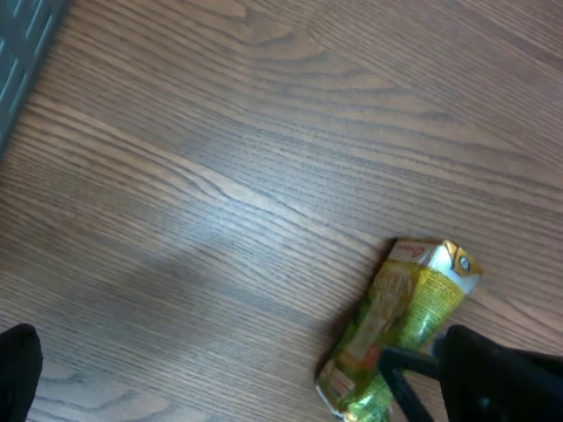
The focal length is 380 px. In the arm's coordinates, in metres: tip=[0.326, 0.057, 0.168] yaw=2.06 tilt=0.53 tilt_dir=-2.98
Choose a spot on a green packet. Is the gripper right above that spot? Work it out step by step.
Green packet: pixel (428, 274)
Going straight down, the gripper lands at: (186, 270)
Gap right in the picture ≈ 0.151 m
Gap up in the picture ≈ 0.001 m
Picture right, in the arm's axes = (cos(yaw), sin(yaw)) = (cos(2.06), sin(2.06)) = (-0.470, 0.883)
Picture up, in the arm's axes = (-sin(yaw), cos(yaw)) = (-0.883, -0.470)
Move = gap right × picture right + gap up × picture up = 0.151 × (-0.470, 0.883) + 0.001 × (-0.883, -0.470) = (-0.072, 0.133) m
Goal = tip + move = (0.326, 0.057) + (-0.072, 0.133) = (0.254, 0.190) m
Distance to move = √((-0.072)² + 0.133²) = 0.151 m
Lined up (within 0.02 m)? 0.151 ≥ 0.02, so no
